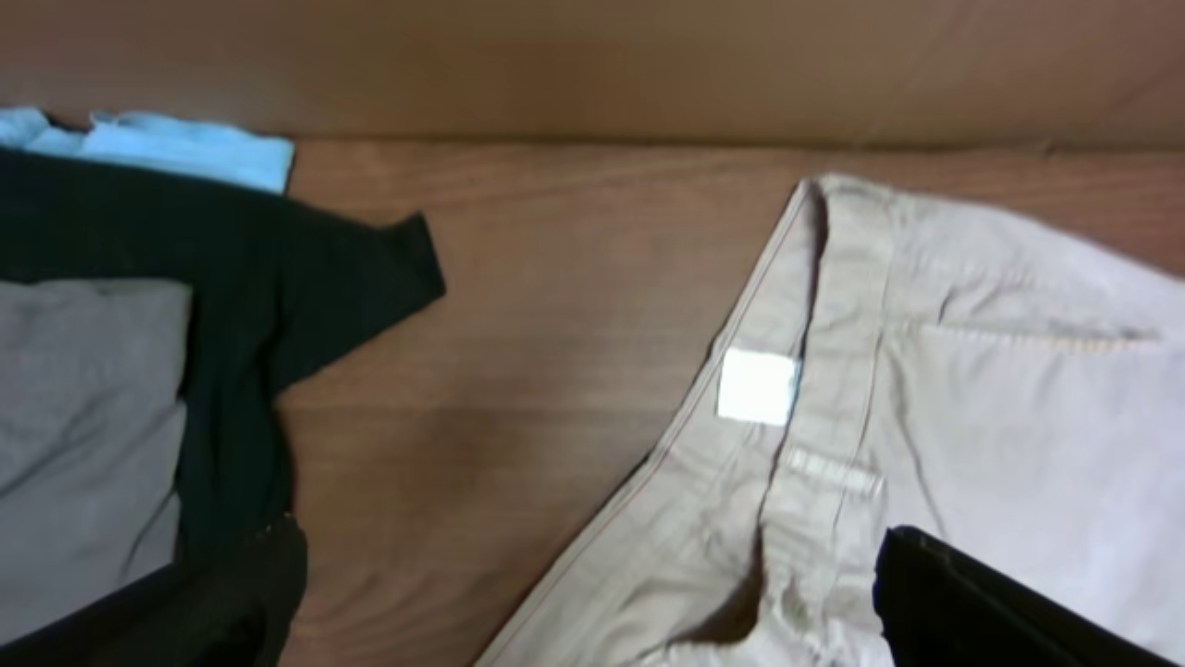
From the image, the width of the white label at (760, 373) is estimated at 4 centimetres.
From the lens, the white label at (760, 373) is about 35 centimetres away.
